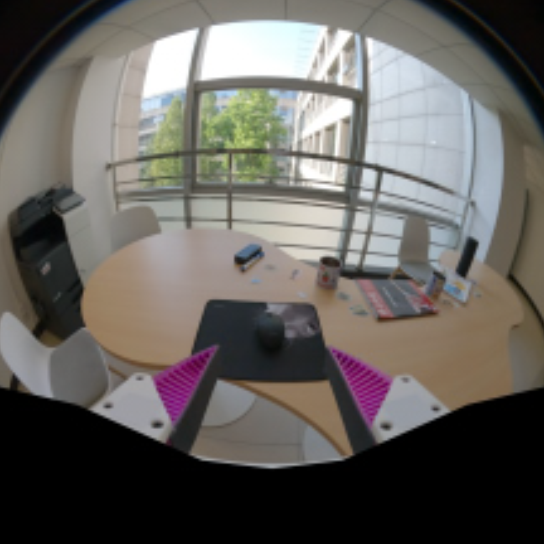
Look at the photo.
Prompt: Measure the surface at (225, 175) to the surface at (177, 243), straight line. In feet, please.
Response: 3.7 ft.

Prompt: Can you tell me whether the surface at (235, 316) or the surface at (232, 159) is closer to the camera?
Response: The surface at (235, 316).

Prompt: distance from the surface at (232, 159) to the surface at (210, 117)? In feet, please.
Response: 1.6 ft.

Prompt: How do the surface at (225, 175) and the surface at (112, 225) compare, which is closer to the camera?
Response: The surface at (112, 225).

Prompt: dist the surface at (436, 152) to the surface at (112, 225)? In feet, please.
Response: 10.3 ft.

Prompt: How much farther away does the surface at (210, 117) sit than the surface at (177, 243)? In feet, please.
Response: 2.0 ft.

